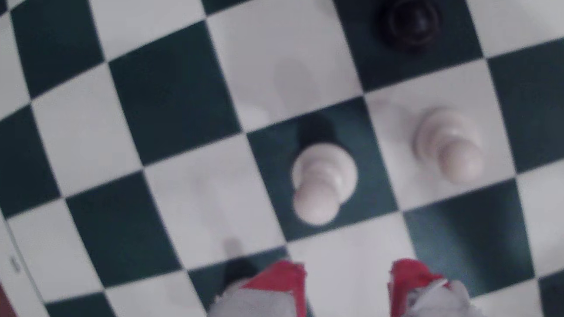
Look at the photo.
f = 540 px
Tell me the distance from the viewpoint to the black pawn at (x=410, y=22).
Approximately 0.114 meters.

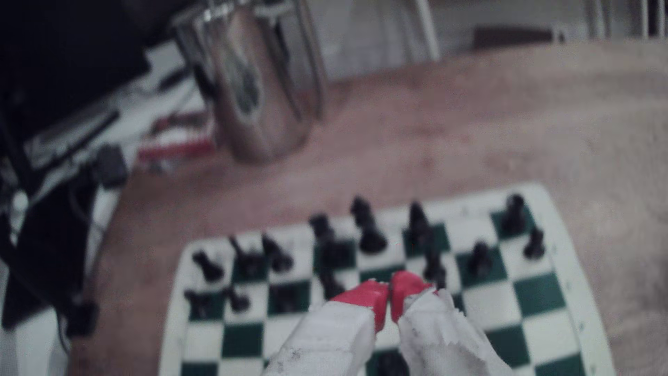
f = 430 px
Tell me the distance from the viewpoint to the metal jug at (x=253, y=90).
Approximately 0.383 meters.

